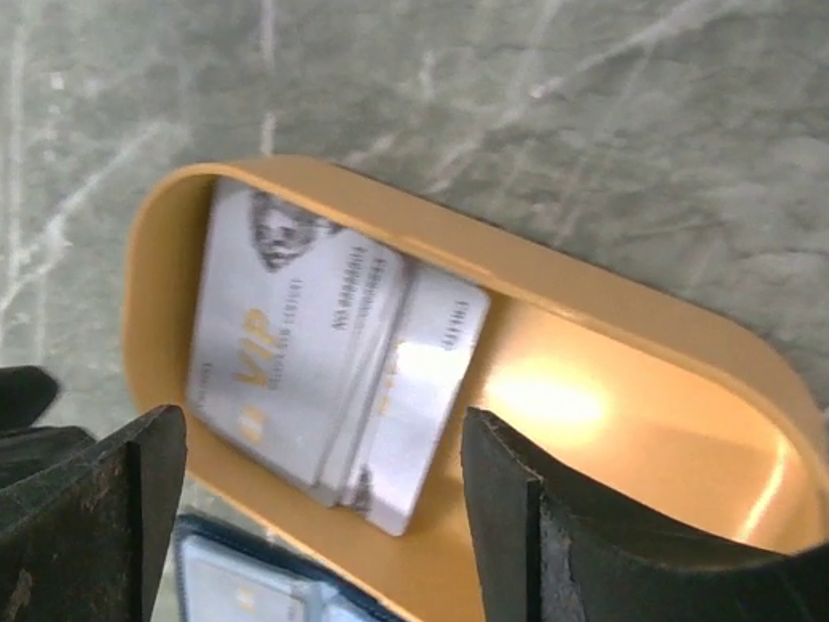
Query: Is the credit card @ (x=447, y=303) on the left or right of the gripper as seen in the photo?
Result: right
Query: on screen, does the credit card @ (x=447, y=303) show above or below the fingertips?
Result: above
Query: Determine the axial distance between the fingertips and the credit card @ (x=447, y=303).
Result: around 4.0 cm
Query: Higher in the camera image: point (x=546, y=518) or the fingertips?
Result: the fingertips
